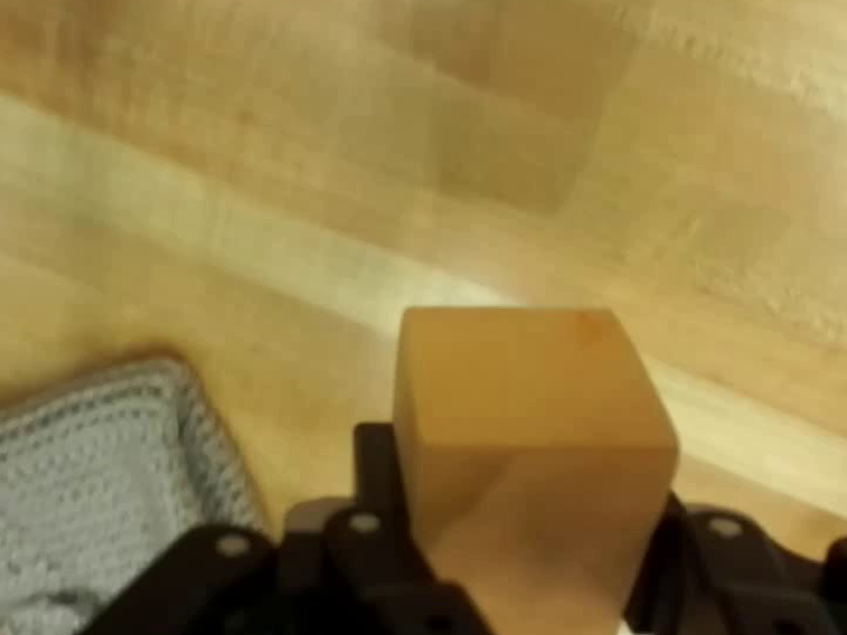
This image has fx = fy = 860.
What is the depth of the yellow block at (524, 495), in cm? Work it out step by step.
Physical span: about 3.7 cm
Edge pixels: (405, 492), (667, 499)
Span in pixels = sqrt((667 - 405)^2 + (499 - 492)^2) = 262 px
Distance from the camera = focal length * physical span / span in pixels = 860 * 3.7 / 262 = 12.1 cm
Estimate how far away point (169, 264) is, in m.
0.26
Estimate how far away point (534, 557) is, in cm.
12.9
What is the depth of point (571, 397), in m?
0.12
